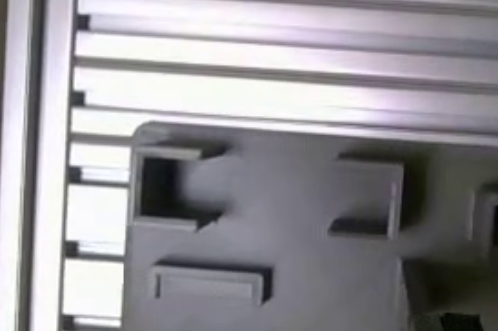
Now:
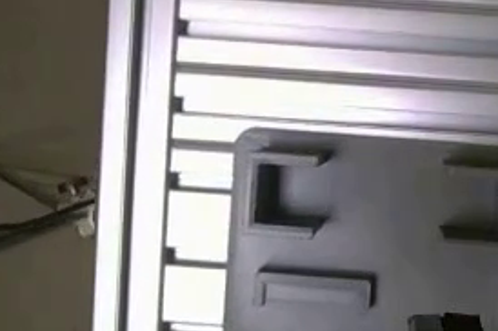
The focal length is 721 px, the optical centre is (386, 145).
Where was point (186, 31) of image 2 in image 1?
[86, 26]
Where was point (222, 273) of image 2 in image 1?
[120, 267]
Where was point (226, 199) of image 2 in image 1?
[124, 192]
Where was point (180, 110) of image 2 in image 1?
[81, 104]
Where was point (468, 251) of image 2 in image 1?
[360, 245]
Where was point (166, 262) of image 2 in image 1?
[66, 256]
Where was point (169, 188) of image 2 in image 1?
[69, 182]
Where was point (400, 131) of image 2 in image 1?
[296, 126]
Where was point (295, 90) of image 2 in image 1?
[193, 84]
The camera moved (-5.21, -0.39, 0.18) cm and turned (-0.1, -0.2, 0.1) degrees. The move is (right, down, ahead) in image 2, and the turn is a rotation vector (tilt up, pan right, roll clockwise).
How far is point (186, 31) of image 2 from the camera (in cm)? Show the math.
Match in image 1: (86, 26)
Lens distortion: small
Without the rotation = (86, 26) rotated by (0.1, 0.2, -0.1) degrees = (89, 25)
Parallax in x = 89 − 186 = -97 px
Pixels from centre = 89 − 386 = -297 px
Depth = (focal length × move right − pixels from centre × move ahead) / parallax = (721 × (-5.21) − (-297) × 0.18) / (-97) = (-3756.41 − (-53.46)) / (-97) = -3702.95 / (-97) = 38.2 cm
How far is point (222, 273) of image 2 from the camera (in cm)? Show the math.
Match in image 1: (120, 267)
Lens distortion: small
Without the rotation = (120, 267) rotated by (0.1, 0.2, -0.1) degrees = (123, 266)
Parallax in x = 123 − 222 = -99 px
Pixels from centre = 123 − 386 = -263 px
Depth = (focal length × move right − pixels from centre × move ahead) / parallax = (721 × (-5.21) − (-263) × 0.18) / (-99) = (-3756.41 − (-47.34)) / (-99) = -3709.07 / (-99) = 37.5 cm
